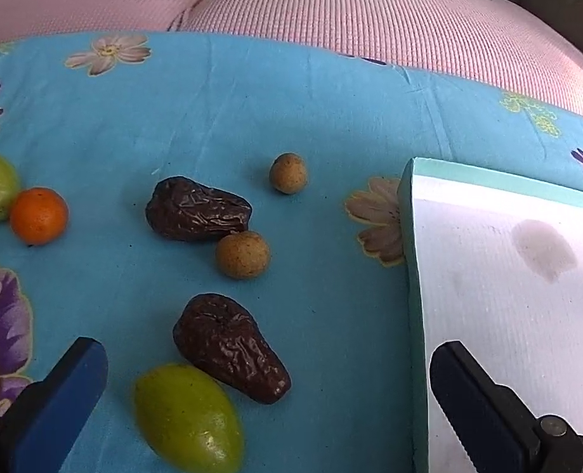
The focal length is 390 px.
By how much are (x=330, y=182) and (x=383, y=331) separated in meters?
0.102

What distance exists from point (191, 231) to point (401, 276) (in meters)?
0.114

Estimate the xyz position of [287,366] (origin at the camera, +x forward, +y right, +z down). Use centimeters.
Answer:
(16.9, -0.1, 5.9)

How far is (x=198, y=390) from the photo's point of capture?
13.2cm

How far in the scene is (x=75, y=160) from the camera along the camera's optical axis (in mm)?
230

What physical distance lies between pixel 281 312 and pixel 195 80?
21.1 centimetres

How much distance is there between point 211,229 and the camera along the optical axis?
0.195m

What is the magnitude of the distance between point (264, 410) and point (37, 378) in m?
0.106

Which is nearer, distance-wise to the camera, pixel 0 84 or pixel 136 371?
pixel 136 371

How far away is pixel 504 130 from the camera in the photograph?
30.6cm

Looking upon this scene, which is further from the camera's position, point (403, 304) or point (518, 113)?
point (518, 113)

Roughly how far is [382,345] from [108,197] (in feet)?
0.577

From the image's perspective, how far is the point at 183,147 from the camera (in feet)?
0.811

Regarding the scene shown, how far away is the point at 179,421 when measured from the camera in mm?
123

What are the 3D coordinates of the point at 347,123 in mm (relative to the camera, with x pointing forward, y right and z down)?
(280, 43, -83)

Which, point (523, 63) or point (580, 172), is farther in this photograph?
point (523, 63)

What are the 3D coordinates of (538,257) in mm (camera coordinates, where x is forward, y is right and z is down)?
(220, 164, 14)

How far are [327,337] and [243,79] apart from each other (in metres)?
0.221

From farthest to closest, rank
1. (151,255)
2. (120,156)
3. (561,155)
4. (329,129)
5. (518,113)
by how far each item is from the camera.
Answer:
(518,113), (561,155), (329,129), (120,156), (151,255)

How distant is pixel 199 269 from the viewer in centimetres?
19.4

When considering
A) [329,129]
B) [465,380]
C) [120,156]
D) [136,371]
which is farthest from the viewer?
[329,129]

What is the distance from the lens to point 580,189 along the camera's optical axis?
0.904 ft

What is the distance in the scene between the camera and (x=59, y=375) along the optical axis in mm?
78
